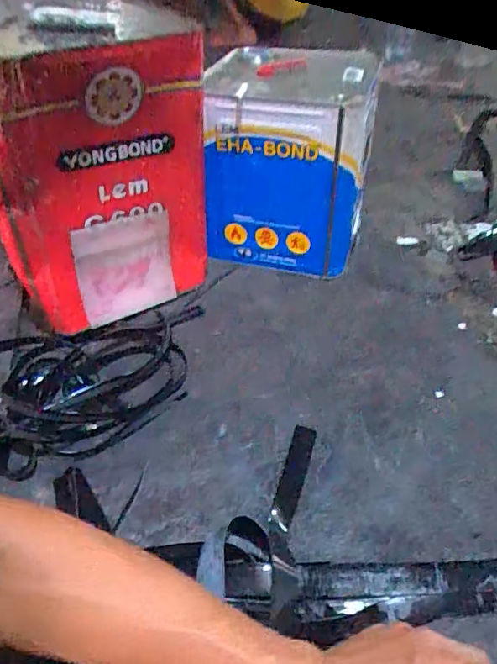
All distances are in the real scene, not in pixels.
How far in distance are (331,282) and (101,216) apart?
13.95 inches

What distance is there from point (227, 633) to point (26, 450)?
35.0cm

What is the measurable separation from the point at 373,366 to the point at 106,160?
42.0 cm

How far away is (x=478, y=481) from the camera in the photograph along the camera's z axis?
527 millimetres

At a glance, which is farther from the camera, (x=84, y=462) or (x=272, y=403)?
(x=272, y=403)

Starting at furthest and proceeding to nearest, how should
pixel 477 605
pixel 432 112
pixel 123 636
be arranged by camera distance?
1. pixel 432 112
2. pixel 477 605
3. pixel 123 636

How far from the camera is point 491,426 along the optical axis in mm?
570

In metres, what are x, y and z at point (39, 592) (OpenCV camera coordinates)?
(-0.122, 0.151, 0.287)

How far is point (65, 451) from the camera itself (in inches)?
22.06

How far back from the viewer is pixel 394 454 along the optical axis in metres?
0.566

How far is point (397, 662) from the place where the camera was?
306mm

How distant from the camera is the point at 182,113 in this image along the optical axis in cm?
54.4

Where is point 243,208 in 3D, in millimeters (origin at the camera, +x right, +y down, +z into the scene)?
(-8, -182, 729)

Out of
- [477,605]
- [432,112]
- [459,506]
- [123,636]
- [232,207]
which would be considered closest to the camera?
[123,636]

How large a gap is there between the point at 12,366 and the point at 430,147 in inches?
39.57

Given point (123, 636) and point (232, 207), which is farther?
point (232, 207)

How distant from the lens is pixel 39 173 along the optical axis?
0.530 meters

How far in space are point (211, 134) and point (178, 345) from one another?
28.6 centimetres

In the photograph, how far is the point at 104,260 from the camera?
26.06 inches

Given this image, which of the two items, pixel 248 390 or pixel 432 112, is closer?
pixel 248 390

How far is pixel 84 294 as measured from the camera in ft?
2.192

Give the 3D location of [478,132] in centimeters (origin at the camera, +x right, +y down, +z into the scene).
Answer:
(53.6, -46.5, 115.1)

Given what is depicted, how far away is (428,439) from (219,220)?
423 millimetres
